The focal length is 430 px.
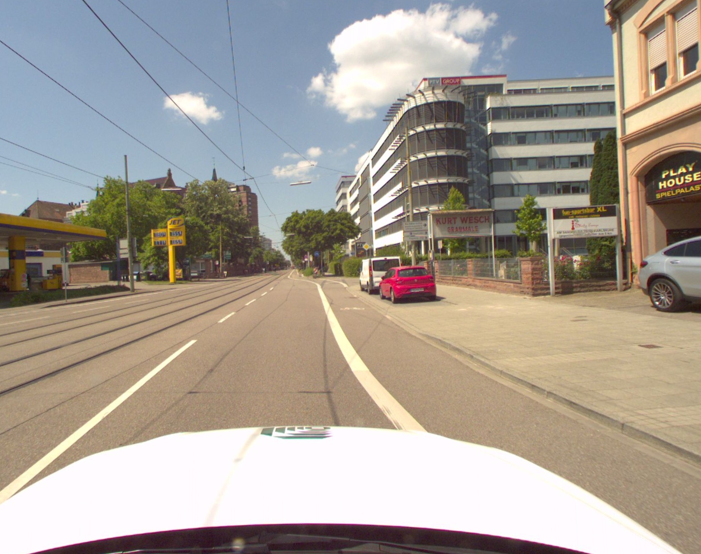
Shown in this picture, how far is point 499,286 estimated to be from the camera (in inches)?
708

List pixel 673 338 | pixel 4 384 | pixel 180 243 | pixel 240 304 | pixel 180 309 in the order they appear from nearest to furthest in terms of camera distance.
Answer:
pixel 4 384, pixel 673 338, pixel 180 309, pixel 240 304, pixel 180 243

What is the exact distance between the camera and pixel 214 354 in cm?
741

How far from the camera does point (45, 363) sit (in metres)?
6.77

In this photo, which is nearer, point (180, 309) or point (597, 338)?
point (597, 338)

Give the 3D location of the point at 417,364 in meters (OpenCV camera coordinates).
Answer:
(0.95, 1.29, 6.67)

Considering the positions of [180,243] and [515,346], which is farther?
[180,243]

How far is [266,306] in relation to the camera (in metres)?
17.1

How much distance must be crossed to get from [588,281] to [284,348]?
460 inches

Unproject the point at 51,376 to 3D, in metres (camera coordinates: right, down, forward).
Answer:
(-4.56, 1.49, 5.89)

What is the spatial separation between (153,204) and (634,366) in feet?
257

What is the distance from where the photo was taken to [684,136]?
13017 mm

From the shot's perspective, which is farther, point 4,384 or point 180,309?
point 180,309

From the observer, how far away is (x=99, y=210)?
68.4 m

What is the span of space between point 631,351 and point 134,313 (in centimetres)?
1487

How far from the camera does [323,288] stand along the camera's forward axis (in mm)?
29617

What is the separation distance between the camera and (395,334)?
999 cm

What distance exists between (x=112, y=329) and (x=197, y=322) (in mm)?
2332

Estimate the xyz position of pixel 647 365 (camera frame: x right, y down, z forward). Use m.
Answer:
(3.71, 1.11, 6.10)

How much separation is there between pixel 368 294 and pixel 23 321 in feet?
53.1

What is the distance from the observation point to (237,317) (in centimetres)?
1317

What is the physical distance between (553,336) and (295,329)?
5523 millimetres

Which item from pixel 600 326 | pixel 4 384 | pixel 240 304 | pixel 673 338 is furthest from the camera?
pixel 240 304
